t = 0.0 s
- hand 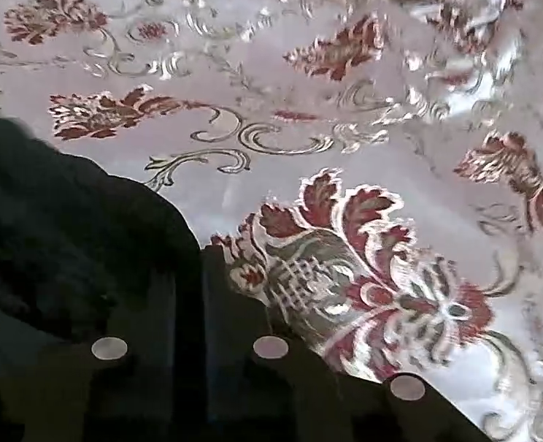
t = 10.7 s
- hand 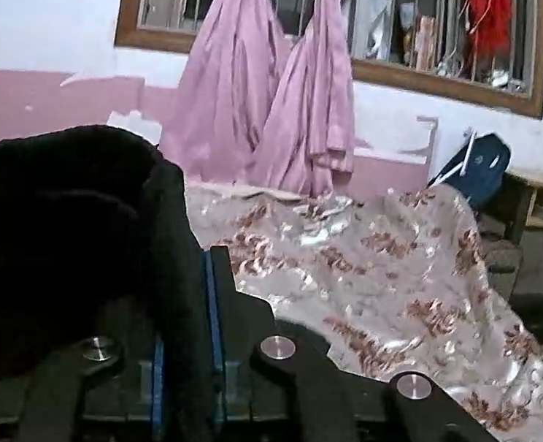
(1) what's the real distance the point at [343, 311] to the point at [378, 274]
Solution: 309 millimeters
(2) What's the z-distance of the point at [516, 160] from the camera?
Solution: 1711 millimeters
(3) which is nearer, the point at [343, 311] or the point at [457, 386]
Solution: the point at [457, 386]
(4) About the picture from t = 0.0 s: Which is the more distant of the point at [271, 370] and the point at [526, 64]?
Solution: the point at [526, 64]
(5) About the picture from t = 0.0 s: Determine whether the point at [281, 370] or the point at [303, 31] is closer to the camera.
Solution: the point at [281, 370]
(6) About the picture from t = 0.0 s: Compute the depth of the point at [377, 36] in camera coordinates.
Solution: 524 millimeters
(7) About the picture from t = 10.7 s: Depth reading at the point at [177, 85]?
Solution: 1533 millimeters
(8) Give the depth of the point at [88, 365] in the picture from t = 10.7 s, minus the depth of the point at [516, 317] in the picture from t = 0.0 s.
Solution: -190 millimeters
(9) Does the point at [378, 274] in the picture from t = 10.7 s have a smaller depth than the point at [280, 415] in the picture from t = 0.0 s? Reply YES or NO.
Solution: NO
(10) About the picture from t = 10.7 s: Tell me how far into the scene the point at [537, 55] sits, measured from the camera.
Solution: 1601 millimeters
